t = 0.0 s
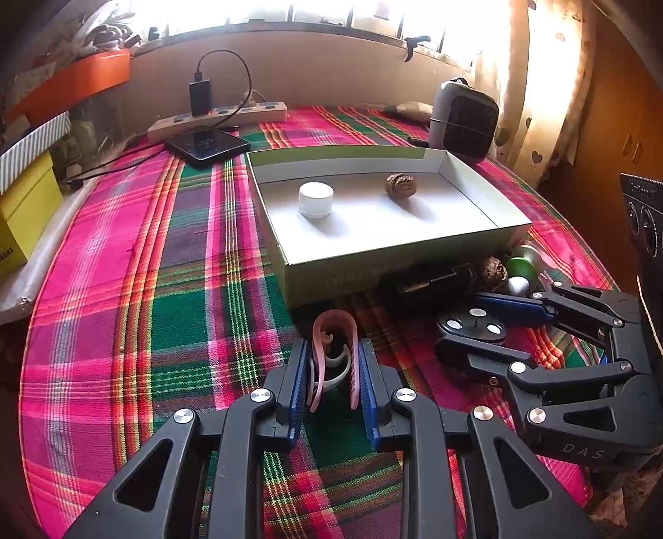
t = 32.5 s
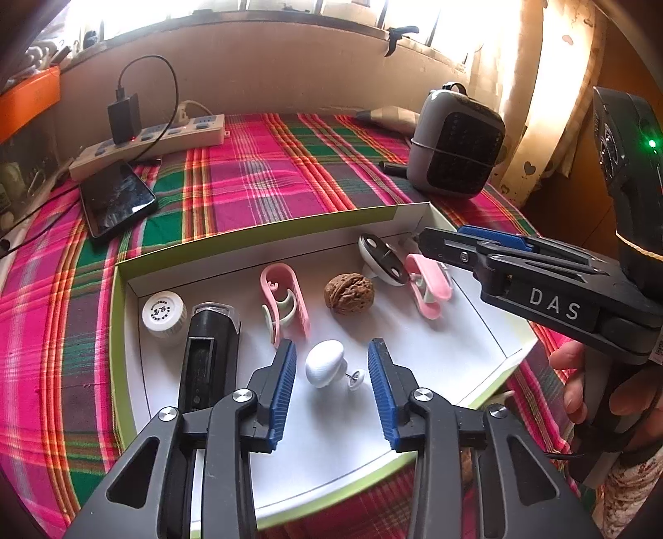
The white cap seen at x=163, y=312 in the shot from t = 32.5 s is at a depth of 117 millimetres.
